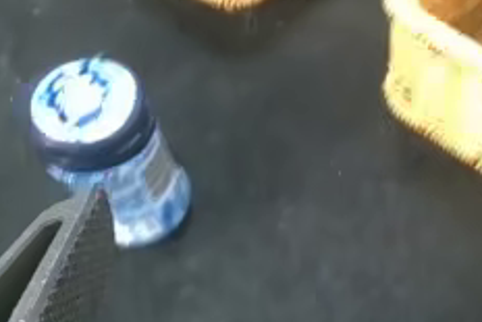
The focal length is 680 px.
The actual length of the small bottle is close to 8.9 cm.
The small bottle measures 4.4 cm across.
